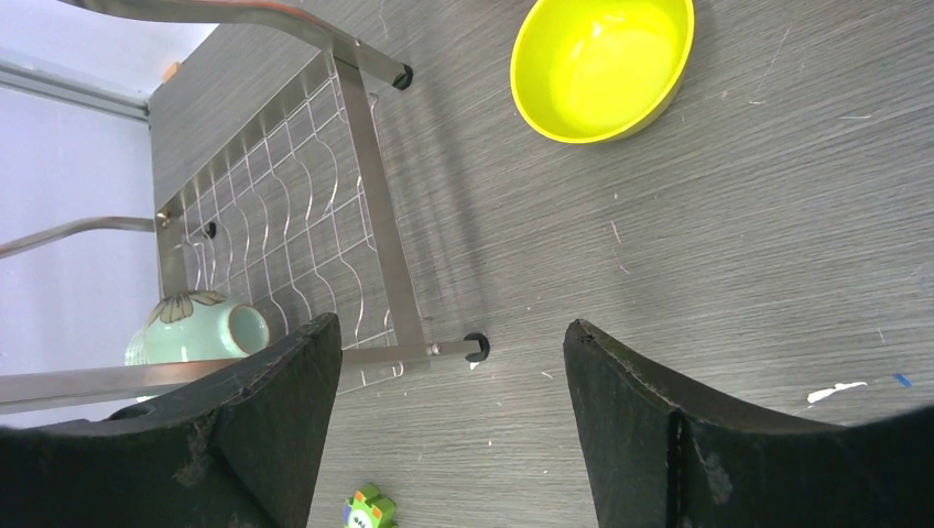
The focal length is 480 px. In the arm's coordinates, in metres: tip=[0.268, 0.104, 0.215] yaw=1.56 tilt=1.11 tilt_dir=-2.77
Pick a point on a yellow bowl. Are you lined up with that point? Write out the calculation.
Yellow bowl: at (601, 50)
Spot straight below the gripper: (644, 323)
Gap right in the picture ≈ -0.013 m
Gap up in the picture ≈ 0.184 m
Picture right, in the arm's axes = (cos(yaw), sin(yaw)) = (cos(1.56), sin(1.56)) = (0.011, 1.000)
Picture up, in the arm's axes = (-sin(yaw), cos(yaw)) = (-1.000, 0.011)
Move = gap right × picture right + gap up × picture up = -0.013 × (0.011, 1.000) + 0.184 × (-1.000, 0.011) = (-0.184, -0.011) m
Target = tip + move = (0.268, 0.104) + (-0.184, -0.011) = (0.084, 0.093) m
Distance to move = √((-0.184)² + (-0.011)²) = 0.184 m
Lined up (within 0.02 m)? 0.184 ≥ 0.02, so no
